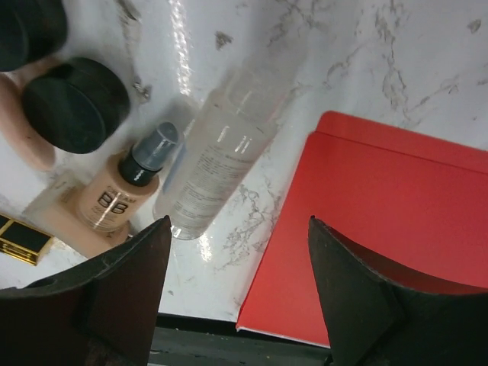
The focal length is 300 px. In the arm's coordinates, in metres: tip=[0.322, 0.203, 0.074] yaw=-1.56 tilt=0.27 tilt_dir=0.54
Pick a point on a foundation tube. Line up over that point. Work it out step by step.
Foundation tube: pixel (110, 194)
Going straight down, the gripper lands at: (247, 181)
Gap right in the picture ≈ -0.084 m
Gap up in the picture ≈ -0.009 m
Picture right, in the arm's axes = (cos(yaw), sin(yaw)) = (cos(-1.56), sin(-1.56)) = (0.011, -1.000)
Picture up, in the arm's axes = (-sin(yaw), cos(yaw)) = (1.000, 0.011)
Move = gap right × picture right + gap up × picture up = -0.084 × (0.011, -1.000) + (-0.009) × (1.000, 0.011) = (-0.010, 0.084) m
New position = tip + move = (0.322, 0.203) + (-0.010, 0.084) = (0.312, 0.287) m
Distance to move = √((-0.010)² + 0.084²) = 0.085 m
Lined up before the move (within 0.02 m)? 0.085 ≥ 0.02, so no
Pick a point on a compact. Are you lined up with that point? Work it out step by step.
Compact: pixel (75, 103)
Going straight down, the gripper lands at: (247, 181)
Gap right in the picture ≈ -0.087 m
Gap up in the picture ≈ 0.050 m
Picture right, in the arm's axes = (cos(yaw), sin(yaw)) = (cos(-1.56), sin(-1.56)) = (0.011, -1.000)
Picture up, in the arm's axes = (-sin(yaw), cos(yaw)) = (1.000, 0.011)
Move = gap right × picture right + gap up × picture up = -0.087 × (0.011, -1.000) + 0.050 × (1.000, 0.011) = (0.049, 0.088) m
New position = tip + move = (0.322, 0.203) + (0.049, 0.088) = (0.371, 0.291) m
Distance to move = √(0.049² + 0.088²) = 0.101 m
Lined up (within 0.02 m)? 0.101 ≥ 0.02, so no
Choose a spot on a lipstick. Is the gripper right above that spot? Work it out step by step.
Lipstick: pixel (19, 240)
Going straight down, the gripper lands at: (247, 181)
Gap right in the picture ≈ -0.205 m
Gap up in the picture ≈ -0.090 m
Picture right, in the arm's axes = (cos(yaw), sin(yaw)) = (cos(-1.56), sin(-1.56)) = (0.011, -1.000)
Picture up, in the arm's axes = (-sin(yaw), cos(yaw)) = (1.000, 0.011)
Move = gap right × picture right + gap up × picture up = -0.205 × (0.011, -1.000) + (-0.090) × (1.000, 0.011) = (-0.092, 0.204) m
New position = tip + move = (0.322, 0.203) + (-0.092, 0.204) = (0.230, 0.407) m
Distance to move = √((-0.092)² + 0.204²) = 0.224 m
Lined up (within 0.02 m)? 0.224 ≥ 0.02, so no
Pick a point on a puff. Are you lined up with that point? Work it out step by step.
Puff: pixel (19, 141)
Going straight down, the gripper lands at: (247, 181)
Gap right in the picture ≈ -0.125 m
Gap up in the picture ≈ 0.028 m
Picture right, in the arm's axes = (cos(yaw), sin(yaw)) = (cos(-1.56), sin(-1.56)) = (0.011, -1.000)
Picture up, in the arm's axes = (-sin(yaw), cos(yaw)) = (1.000, 0.011)
Move = gap right × picture right + gap up × picture up = -0.125 × (0.011, -1.000) + 0.028 × (1.000, 0.011) = (0.027, 0.125) m
New position = tip + move = (0.322, 0.203) + (0.027, 0.125) = (0.349, 0.328) m
Distance to move = √(0.027² + 0.125²) = 0.128 m
Lined up (within 0.02 m)? 0.128 ≥ 0.02, so no
